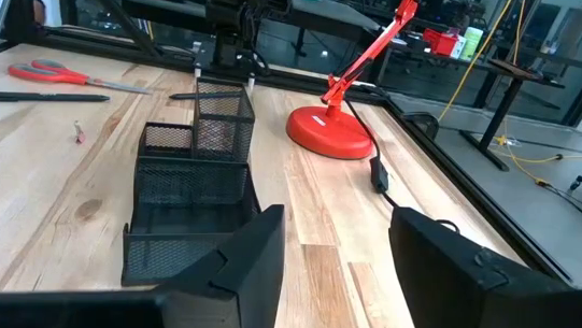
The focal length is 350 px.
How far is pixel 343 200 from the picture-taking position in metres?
0.44

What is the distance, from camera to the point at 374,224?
0.41m

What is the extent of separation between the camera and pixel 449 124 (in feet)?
12.13

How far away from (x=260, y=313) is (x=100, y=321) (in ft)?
0.14

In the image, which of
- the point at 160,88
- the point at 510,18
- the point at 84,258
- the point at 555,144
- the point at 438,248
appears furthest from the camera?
the point at 555,144

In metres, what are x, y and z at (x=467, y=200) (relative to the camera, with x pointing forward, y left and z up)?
(0.512, -0.267, -0.055)

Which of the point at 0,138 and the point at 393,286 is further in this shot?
the point at 0,138

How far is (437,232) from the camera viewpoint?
0.265 ft

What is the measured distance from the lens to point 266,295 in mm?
78

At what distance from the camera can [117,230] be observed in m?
0.32

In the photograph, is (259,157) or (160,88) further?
(160,88)

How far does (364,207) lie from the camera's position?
0.44 m

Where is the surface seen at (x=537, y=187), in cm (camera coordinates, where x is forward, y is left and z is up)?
(289.1, -213.7, -20.7)

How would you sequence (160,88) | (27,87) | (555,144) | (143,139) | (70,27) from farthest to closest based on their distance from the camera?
1. (555,144)
2. (70,27)
3. (160,88)
4. (27,87)
5. (143,139)

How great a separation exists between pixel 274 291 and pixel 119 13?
0.70 m

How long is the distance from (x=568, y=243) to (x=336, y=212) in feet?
8.55

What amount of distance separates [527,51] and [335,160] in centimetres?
442.4

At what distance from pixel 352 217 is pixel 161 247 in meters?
0.21

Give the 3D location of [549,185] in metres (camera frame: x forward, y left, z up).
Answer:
(2.927, -2.273, -0.191)

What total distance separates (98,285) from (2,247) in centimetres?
8.2

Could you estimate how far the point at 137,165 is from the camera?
31.9 centimetres

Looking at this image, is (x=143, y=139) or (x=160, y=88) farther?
(x=160, y=88)

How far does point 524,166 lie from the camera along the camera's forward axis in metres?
3.20
